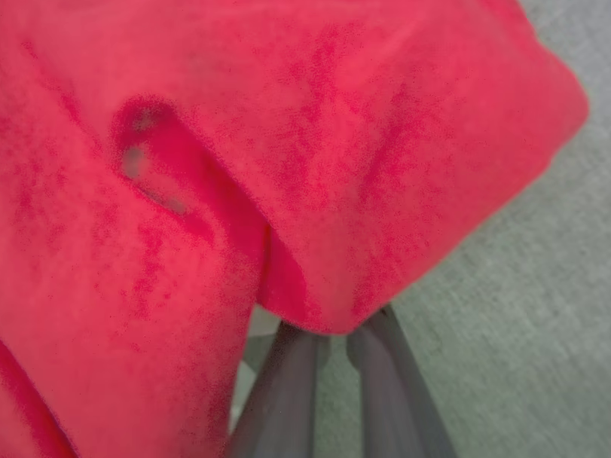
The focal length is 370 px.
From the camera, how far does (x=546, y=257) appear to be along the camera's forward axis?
4.11 inches

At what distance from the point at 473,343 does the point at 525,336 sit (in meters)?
0.016

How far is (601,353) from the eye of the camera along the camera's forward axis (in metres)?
0.106

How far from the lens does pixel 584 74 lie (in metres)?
0.100

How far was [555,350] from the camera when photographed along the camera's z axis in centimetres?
10.7

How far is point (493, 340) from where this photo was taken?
10.7 cm

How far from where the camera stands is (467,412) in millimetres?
110

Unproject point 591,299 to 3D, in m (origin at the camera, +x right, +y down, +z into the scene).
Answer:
(0.088, 0.022, 0.105)

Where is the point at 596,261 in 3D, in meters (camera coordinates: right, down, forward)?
(0.088, 0.010, 0.104)

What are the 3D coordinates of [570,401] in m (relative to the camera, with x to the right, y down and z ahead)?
(0.084, 0.055, 0.108)

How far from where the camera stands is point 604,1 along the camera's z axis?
3.91 inches

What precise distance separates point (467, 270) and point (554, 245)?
0.027 m

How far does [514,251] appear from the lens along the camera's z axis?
10.5 centimetres

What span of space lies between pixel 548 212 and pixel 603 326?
0.135 ft

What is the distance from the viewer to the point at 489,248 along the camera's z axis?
0.344 feet
